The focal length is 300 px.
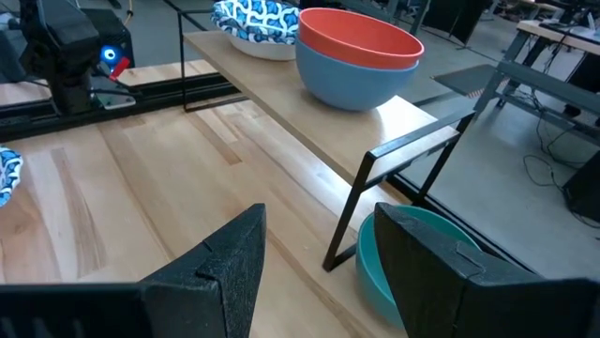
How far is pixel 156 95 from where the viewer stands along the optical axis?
596mm

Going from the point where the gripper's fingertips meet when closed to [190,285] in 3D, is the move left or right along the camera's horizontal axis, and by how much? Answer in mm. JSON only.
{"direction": "left", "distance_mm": 30}

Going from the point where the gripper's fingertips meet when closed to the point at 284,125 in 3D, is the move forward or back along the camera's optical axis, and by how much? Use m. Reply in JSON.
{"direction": "forward", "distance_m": 0.235}

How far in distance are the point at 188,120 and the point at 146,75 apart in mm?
203

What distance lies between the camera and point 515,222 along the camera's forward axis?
1.762 meters

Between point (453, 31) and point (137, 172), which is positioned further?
point (453, 31)

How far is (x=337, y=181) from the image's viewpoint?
501 millimetres

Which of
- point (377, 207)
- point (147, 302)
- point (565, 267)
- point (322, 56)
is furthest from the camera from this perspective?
point (565, 267)

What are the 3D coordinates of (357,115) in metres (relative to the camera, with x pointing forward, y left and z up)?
(0.372, -0.072, 0.063)

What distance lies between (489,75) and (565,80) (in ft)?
4.087

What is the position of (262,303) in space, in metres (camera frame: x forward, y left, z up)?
(0.327, 0.039, -0.147)

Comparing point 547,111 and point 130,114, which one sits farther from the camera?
point 547,111

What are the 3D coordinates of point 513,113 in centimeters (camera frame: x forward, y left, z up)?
(292.9, -209.2, 51.9)

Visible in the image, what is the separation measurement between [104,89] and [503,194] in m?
2.211

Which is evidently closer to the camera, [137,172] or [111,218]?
[111,218]

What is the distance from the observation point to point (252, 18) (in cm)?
50.7

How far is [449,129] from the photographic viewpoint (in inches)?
14.96

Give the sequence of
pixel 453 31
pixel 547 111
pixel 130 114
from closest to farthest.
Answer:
pixel 130 114, pixel 547 111, pixel 453 31

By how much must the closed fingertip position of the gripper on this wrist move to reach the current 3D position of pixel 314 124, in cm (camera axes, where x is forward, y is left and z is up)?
(23.0, -0.7, 6.5)

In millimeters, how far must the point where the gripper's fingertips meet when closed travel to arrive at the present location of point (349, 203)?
191

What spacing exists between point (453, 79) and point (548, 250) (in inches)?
88.24

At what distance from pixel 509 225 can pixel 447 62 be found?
2662 millimetres

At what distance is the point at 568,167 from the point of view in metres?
2.331

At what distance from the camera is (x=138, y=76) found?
658 mm

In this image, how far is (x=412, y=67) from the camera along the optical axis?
0.326m

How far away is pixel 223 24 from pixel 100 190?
282 mm

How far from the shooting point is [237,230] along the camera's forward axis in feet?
0.271
